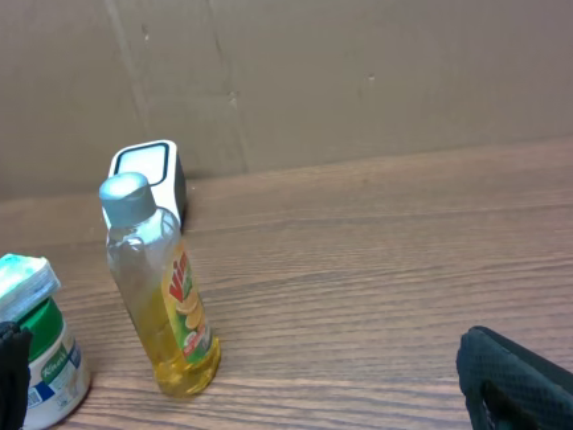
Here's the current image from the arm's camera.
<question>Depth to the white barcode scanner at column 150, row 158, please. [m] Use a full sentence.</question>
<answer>The camera sees the white barcode scanner at column 150, row 158 at a depth of 0.546 m.</answer>
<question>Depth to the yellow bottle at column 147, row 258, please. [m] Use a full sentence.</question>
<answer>The camera sees the yellow bottle at column 147, row 258 at a depth of 0.269 m.</answer>
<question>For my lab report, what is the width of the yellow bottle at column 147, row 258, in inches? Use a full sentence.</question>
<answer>In reality, the yellow bottle at column 147, row 258 is 1.9 in wide.</answer>
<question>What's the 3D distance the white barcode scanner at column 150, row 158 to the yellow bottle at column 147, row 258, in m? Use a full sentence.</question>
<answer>Measured point to point, the white barcode scanner at column 150, row 158 and the yellow bottle at column 147, row 258 are 0.297 m apart.</answer>
